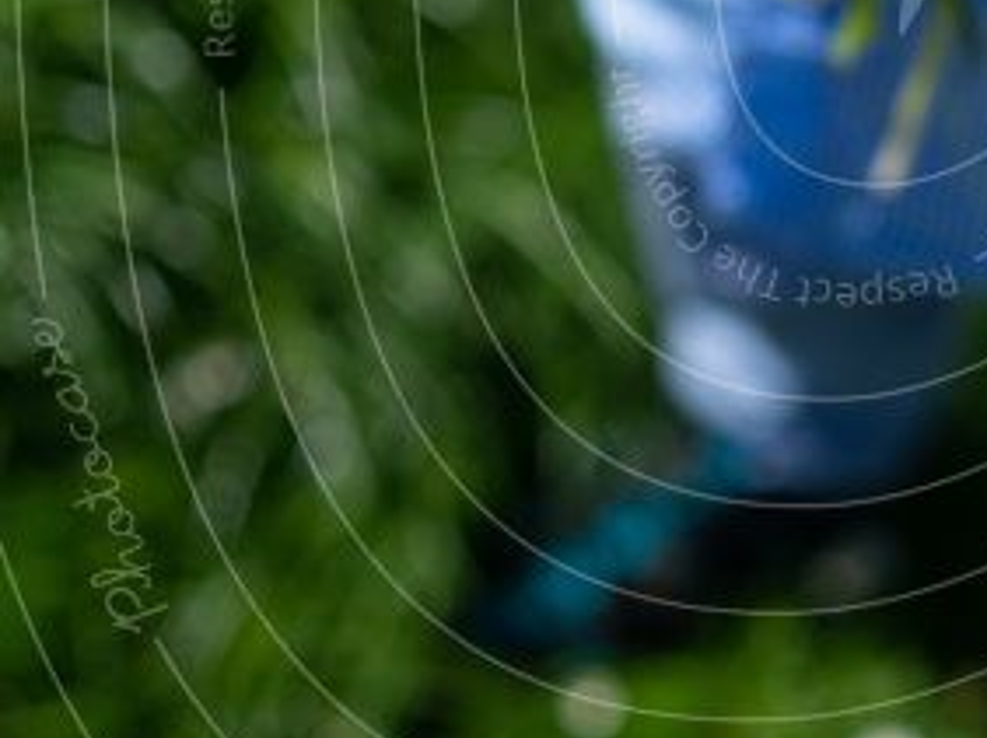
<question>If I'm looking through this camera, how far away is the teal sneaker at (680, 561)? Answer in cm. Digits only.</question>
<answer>104.5</answer>
